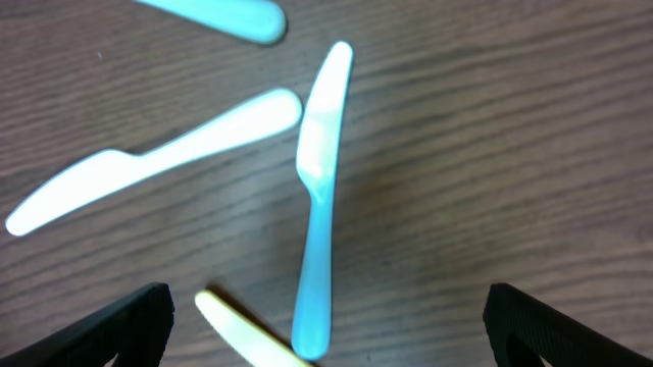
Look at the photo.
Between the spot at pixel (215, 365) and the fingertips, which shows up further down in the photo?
The spot at pixel (215, 365) is further down in the photo.
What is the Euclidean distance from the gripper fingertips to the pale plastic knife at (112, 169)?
0.15 meters away.
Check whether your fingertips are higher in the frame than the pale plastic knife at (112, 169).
No.
